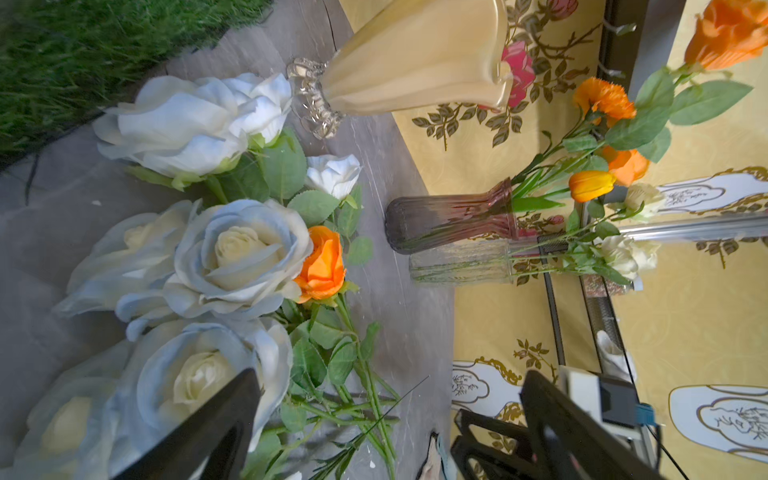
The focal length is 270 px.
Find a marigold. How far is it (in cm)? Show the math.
Position in the image: (598, 95)
Endpoints: (580, 85), (633, 117)
Span in pixels = √((633 − 580)² + (117 − 85)²) = 62 px
Real span ≈ 7.0 cm
Depth = focal length × real span ÷ span in pixels = 270 × 7.0 ÷ 62 = 30.5 cm
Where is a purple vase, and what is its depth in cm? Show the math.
Position in the image: (425, 222)
Endpoints: (385, 226), (511, 208)
Span in pixels = √((511 − 385)² + (226 − 208)²) = 127 px
Real span ≈ 21.0 cm
Depth = focal length × real span ÷ span in pixels = 270 × 21.0 ÷ 127 = 44.6 cm
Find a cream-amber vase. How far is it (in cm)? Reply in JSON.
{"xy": [422, 57], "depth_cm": 24.4}
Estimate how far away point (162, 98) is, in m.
0.145
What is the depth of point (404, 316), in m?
0.523
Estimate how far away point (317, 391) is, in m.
0.240
